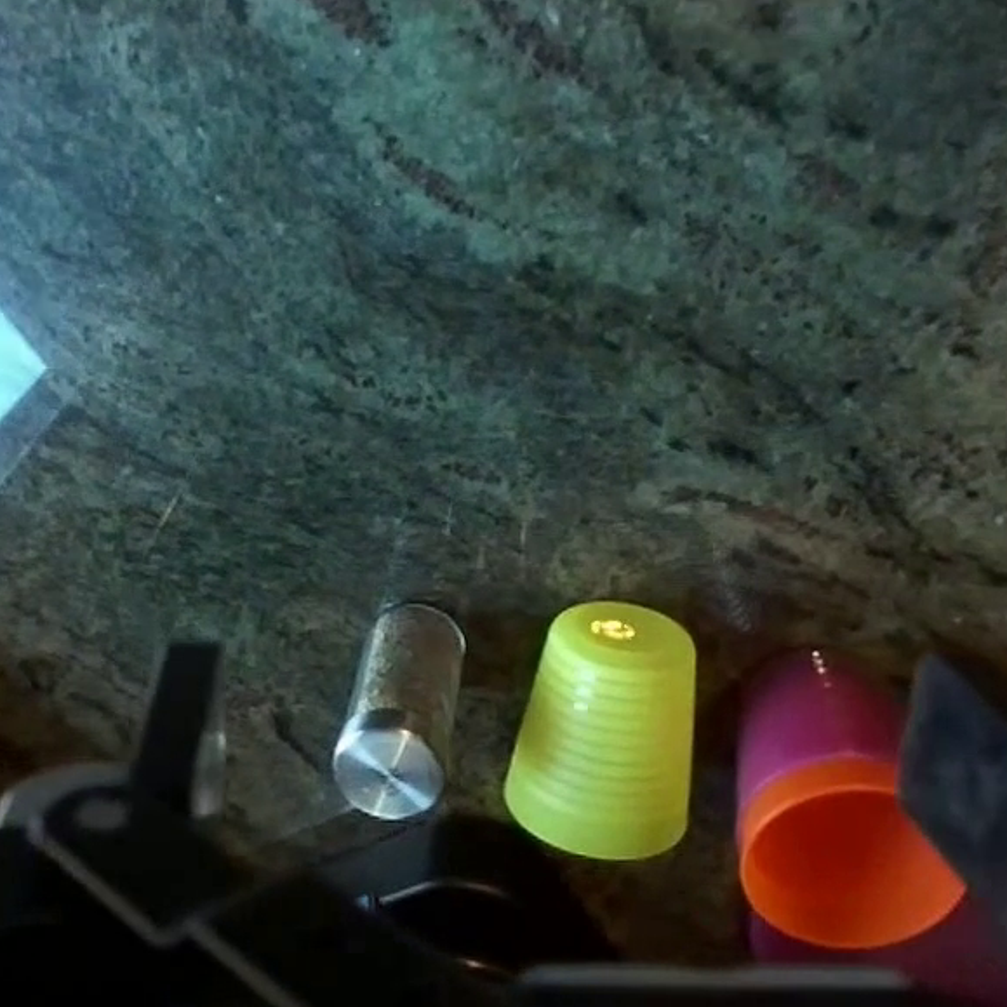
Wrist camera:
How wide is the bottle, for grasping purposes? Tell me briefly.
Answer: Around 4.1cm, I'd say.
How far would I have to move to get from the lime-green cup at pixel (606,731) to the bottle at pixel (406,698) in a straight line? Answer in a sentence.
Answer: It comes to 7.9cm.
